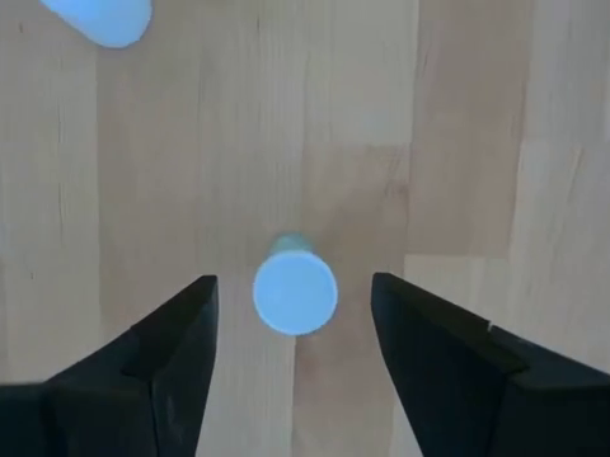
Find the true width of the pale blue cap at (294, 283). Reply in plain English.
Answer: The span of the pale blue cap at (294, 283) from edge to edge is 26 mm.
